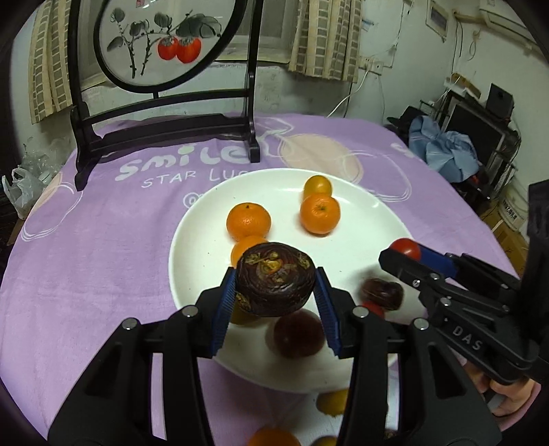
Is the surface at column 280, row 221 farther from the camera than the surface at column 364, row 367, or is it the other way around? The surface at column 280, row 221 is the farther one.
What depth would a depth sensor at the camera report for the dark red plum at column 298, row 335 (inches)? Depth: 4.9 inches.
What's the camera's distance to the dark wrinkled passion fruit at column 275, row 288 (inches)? Its depth is about 3.9 inches.
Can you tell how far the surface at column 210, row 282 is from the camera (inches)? The camera is 7.1 inches from the surface at column 210, row 282.
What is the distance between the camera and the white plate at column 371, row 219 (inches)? It's roughly 9.9 inches from the lens.
